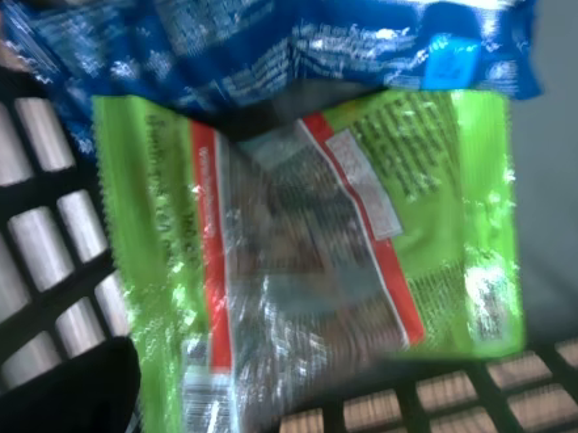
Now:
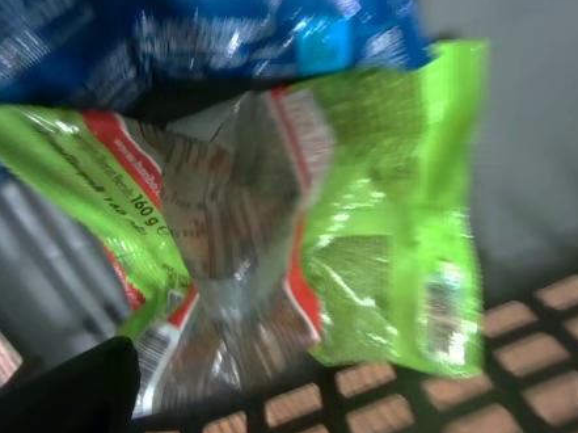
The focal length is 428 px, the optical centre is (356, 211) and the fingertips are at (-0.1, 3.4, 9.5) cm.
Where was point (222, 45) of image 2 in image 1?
[365, 51]
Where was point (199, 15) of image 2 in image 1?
[354, 22]
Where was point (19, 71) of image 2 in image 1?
[207, 46]
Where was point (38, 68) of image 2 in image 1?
[222, 47]
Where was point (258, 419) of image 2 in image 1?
[336, 421]
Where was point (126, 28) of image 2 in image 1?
[290, 26]
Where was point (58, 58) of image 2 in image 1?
[239, 41]
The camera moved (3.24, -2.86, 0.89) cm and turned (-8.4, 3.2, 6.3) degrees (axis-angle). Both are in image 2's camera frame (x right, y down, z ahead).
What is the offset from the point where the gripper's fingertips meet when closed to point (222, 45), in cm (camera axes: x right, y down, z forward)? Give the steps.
Same point in image 1: (365, 51)
Lens distortion: small
Corrected for the turn = (365, 51) rotated by (8.4, -3.2, -6.3) degrees = (318, -24)
Parallax in x = 318 - 222 = 96 px
Pixels from centre = 318 - 356 = -38 px
Depth = (focal length * move right - pixels from centre * move ahead) / parallax = (428 * 3.24 - (-38) * 0.89) / 96 = (1386.72 - (-33.82)) / 96 = 1420.54 / 96 = 14.8 cm
Right of the camera = (x - centre x) * depth / focal length = (222 - 356) * 14.8 / 428 = -4.6 cm
Down from the camera = (y - centre y) * depth / focal length = (45 - 211) * 14.8 / 428 = -5.7 cm
From the fingertips = (right, down, depth) - fingertips = (-4.6, -5.7, 14.8) - (-0.1, 3.4, 9.5) = (-4.5, -9.1, 5.3) cm
Between the fingers? no
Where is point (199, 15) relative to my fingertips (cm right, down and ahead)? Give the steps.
Same point in image 1: (354, 22)
Lens distortion: small
Corrected for the turn = (354, 22) rotated by (8.4, -3.2, -6.3) degrees = (303, -57)
Parallax in x = 303 - 199 = 104 px
Pixels from centre = 303 - 356 = -53 px
Depth = (focal length * move right - pixels from centre * move ahead) / parallax = (428 * 3.24 - (-53) * 0.89) / 104 = (1386.72 - (-47.17)) / 104 = 1433.89 / 104 = 13.8 cm
Right of the camera = (x - centre x) * depth / focal length = (199 - 356) * 13.8 / 428 = -5.1 cm
Down from the camera = (y - centre y) * depth / focal length = (15 - 211) * 13.8 / 428 = -6.3 cm
From the fingertips = (right, down, depth) - fingertips = (-5.1, -6.3, 13.8) - (-0.1, 3.4, 9.5) = (-5.0, -9.7, 4.3) cm
Between the fingers? no
